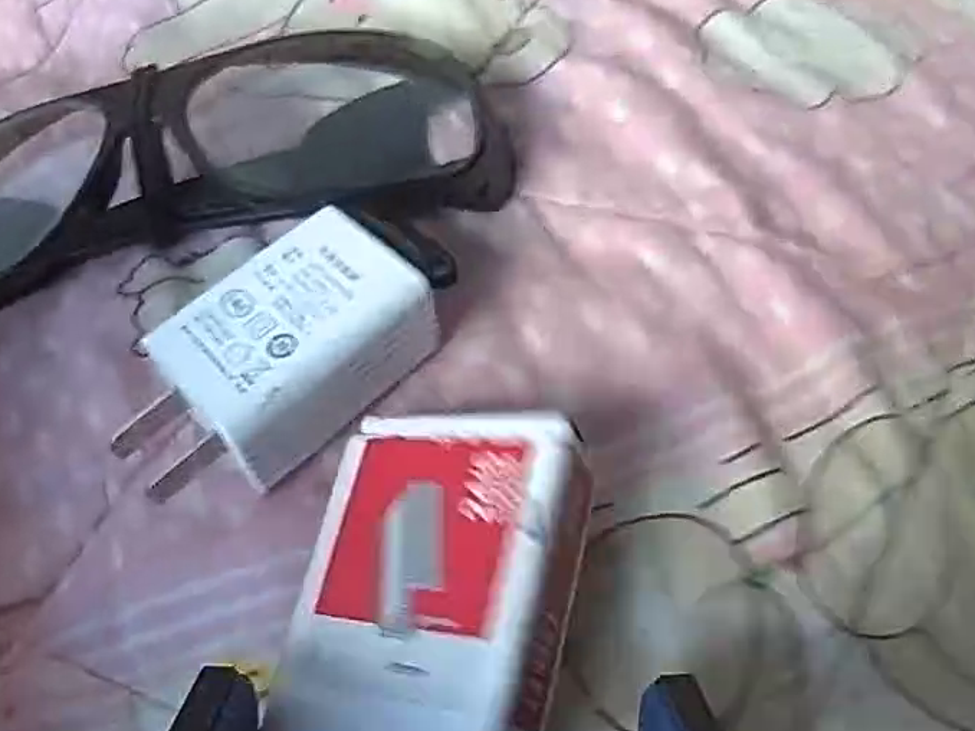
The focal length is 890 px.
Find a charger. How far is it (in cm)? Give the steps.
Pixel: (328, 317)
Opposite edges: (210, 288), (328, 442)
Size in pixels = √((328 − 210)² + (442 − 288)²) = 194 px
Actual size ≈ 3.3 cm
Depth = focal length × actual size / size in pixels = 890 × 3.3 / 194 = 15.1 cm
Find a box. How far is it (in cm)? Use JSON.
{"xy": [409, 688], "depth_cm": 11.7}
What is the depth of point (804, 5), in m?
0.198
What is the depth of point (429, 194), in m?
0.166
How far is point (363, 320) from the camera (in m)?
0.141
